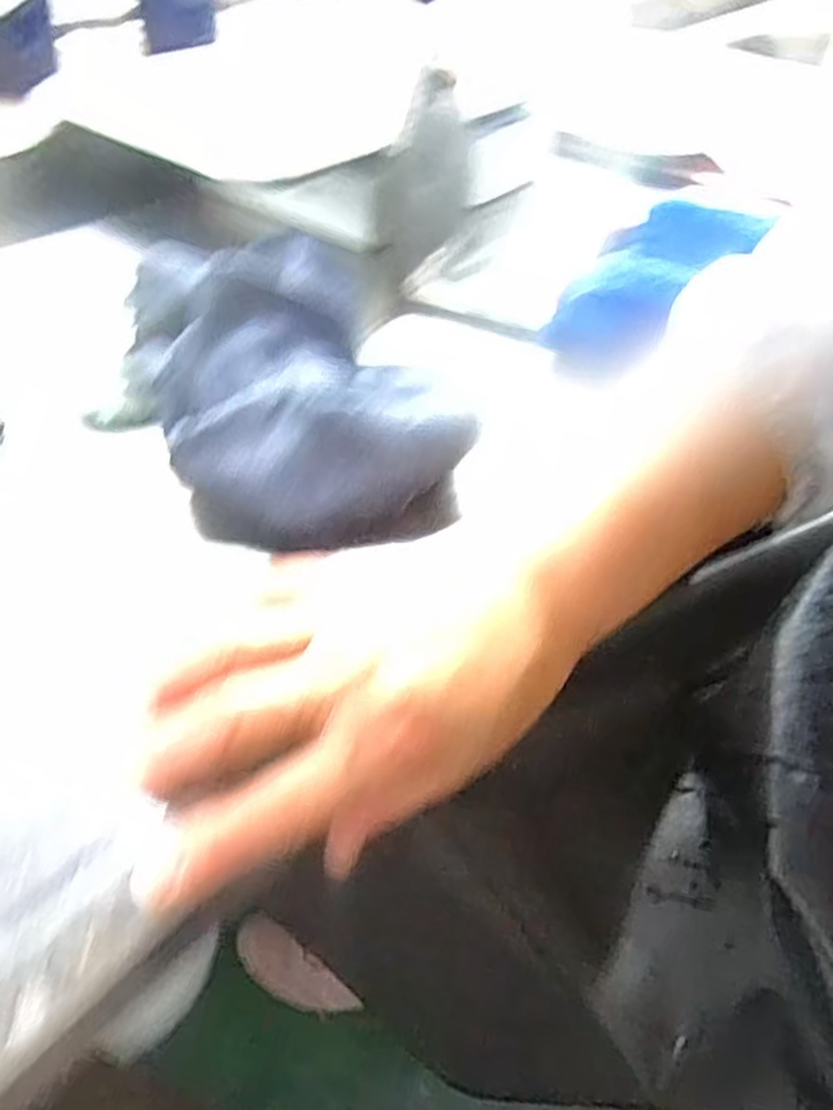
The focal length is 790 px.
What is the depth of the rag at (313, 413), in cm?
38.7
